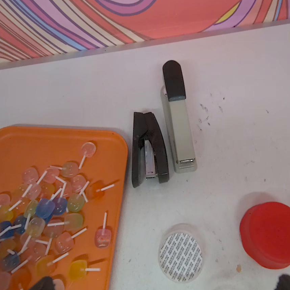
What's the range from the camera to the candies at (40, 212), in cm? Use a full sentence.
The candies at (40, 212) is at a depth of 29.5 centimetres.
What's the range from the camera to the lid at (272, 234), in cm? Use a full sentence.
The lid at (272, 234) is at a depth of 26.0 centimetres.
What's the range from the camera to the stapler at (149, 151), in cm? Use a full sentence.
The stapler at (149, 151) is at a depth of 31.8 centimetres.
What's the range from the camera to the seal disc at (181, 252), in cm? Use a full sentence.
The seal disc at (181, 252) is at a depth of 28.2 centimetres.
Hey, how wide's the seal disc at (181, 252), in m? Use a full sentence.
The seal disc at (181, 252) has a width of 0.052 metres.
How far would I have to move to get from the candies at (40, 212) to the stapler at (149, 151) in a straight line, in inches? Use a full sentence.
Going straight from the candies at (40, 212) to the stapler at (149, 151) covers 6.3 inches.
